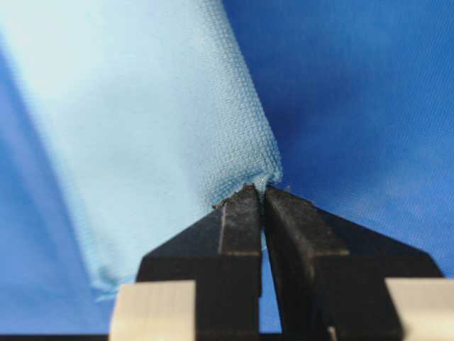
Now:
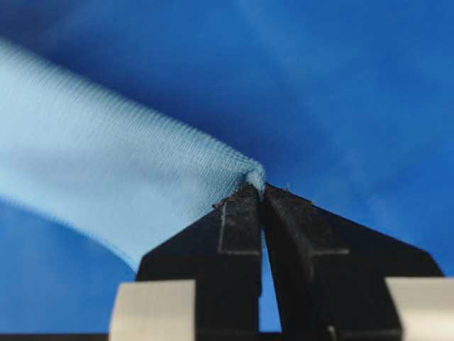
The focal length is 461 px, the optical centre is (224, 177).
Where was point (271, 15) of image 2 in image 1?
out of view
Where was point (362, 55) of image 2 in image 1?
out of view
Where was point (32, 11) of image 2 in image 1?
out of view
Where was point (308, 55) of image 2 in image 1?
out of view
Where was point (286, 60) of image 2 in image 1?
out of view
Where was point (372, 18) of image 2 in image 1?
out of view
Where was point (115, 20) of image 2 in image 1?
out of view
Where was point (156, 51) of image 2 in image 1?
out of view
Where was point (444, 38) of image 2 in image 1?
out of view
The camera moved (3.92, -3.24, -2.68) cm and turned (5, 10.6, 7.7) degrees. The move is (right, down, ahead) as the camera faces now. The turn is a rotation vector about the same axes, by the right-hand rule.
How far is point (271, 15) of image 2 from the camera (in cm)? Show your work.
Match in image 1: out of view, so can't triangulate
Depth ~ 30.1 cm
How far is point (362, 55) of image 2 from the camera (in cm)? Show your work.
Match in image 1: out of view, so can't triangulate
Depth ~ 29.0 cm
